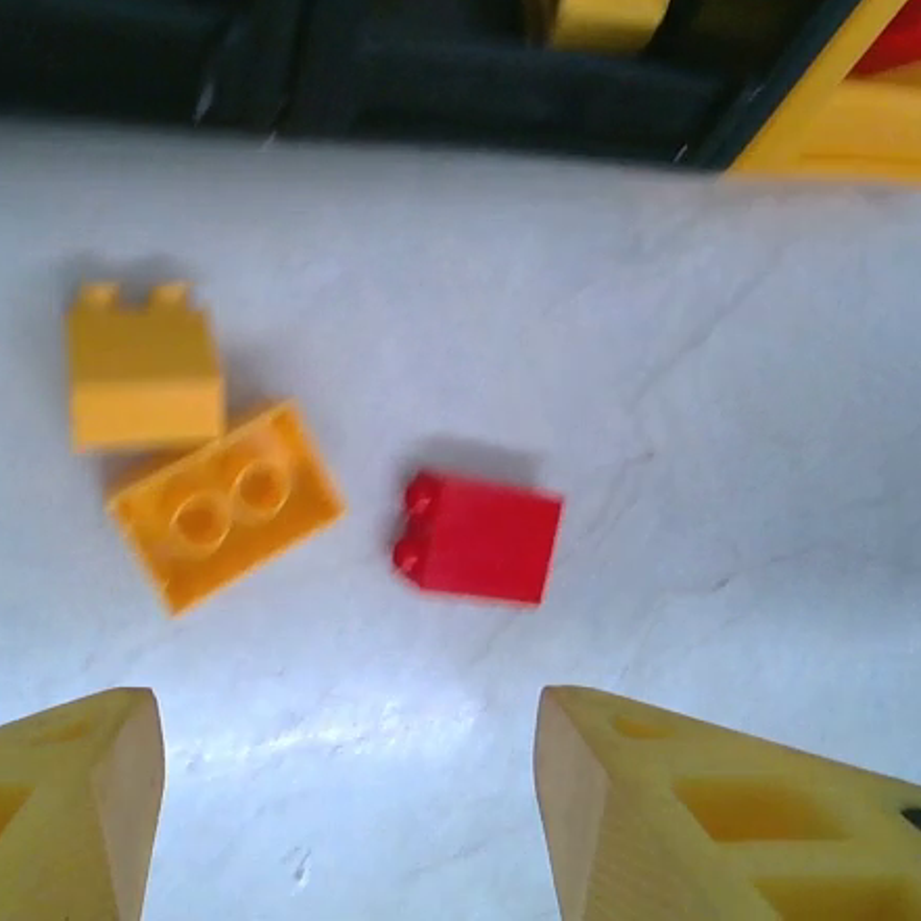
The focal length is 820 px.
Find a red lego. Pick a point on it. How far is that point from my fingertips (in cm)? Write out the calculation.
Where the fingertips would meet: pixel (348, 732), depth ≈ 9.3 cm
Red lego: pixel (479, 539), depth ≈ 21.9 cm
Forward = object depth - fingertip depth = 21.9 - 9.3 = 12.6 cm
Right of the fingertips ≈ 3.6 cm
Down from the fingertips ≈ -0.4 cm
Distance = √(forward² + right² + down²) = √(12.6² + 3.6² + (-0.4)²) = 13.1 cm
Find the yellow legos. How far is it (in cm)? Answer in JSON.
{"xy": [197, 466], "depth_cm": 18.7}
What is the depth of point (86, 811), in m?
0.068
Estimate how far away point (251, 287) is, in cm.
20.7
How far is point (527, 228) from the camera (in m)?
0.231
